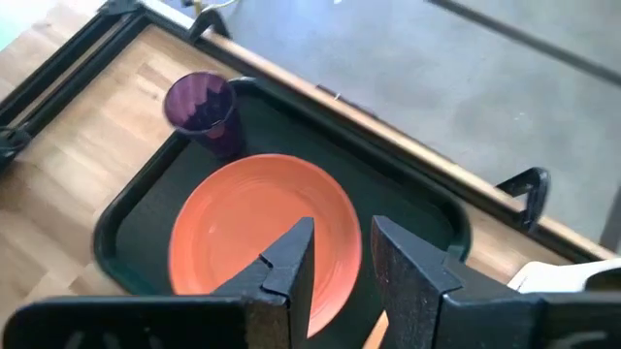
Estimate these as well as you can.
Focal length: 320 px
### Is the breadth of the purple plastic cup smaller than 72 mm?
no

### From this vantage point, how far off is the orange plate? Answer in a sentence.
It's roughly 456 mm from the lens.

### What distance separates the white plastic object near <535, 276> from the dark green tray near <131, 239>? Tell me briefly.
Around 542 mm.

